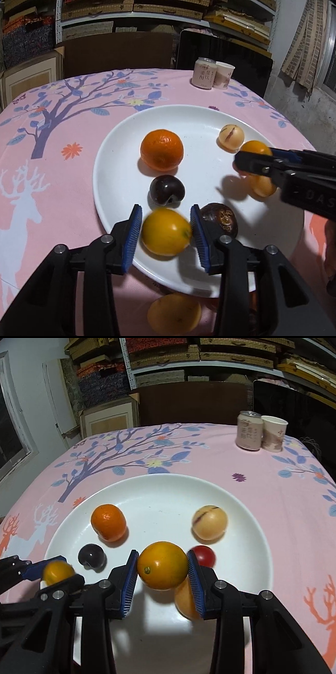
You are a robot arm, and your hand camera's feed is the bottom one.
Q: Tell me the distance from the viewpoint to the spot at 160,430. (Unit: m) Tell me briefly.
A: Estimated at 0.471 metres.
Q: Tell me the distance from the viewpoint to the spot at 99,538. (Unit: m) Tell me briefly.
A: Estimated at 0.198 metres.
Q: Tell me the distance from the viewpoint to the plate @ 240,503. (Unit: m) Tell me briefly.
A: Estimated at 0.175 metres.
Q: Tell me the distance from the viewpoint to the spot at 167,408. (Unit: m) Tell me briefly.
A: Estimated at 1.065 metres.
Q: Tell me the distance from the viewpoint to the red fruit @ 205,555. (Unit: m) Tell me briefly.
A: Estimated at 0.140 metres.
